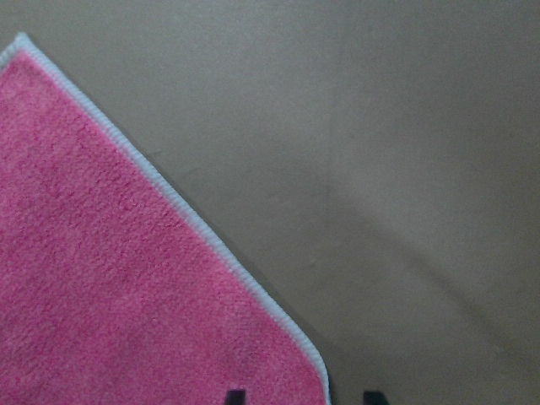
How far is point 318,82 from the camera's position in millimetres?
186

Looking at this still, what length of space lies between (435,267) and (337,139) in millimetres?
74

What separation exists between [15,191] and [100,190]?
44 millimetres

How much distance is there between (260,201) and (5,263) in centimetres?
13.0

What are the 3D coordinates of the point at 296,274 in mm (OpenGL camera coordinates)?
(12, -35, -184)

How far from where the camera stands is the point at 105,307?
188 millimetres

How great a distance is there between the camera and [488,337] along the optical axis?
0.176 metres

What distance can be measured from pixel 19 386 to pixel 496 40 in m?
0.282

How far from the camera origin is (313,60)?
0.186m

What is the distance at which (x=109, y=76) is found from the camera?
7.65 inches

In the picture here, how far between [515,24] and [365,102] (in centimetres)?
7.7

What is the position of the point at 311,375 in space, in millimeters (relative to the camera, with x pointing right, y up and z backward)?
(19, -80, -180)

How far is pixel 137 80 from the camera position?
193 millimetres

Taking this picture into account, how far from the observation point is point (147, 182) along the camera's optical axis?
189mm

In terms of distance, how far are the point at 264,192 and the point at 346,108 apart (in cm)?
5.6

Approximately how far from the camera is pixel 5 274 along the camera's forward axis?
192 millimetres

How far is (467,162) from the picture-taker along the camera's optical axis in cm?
17.9

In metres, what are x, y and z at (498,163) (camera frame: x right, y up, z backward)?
(0.104, 0.017, -0.178)
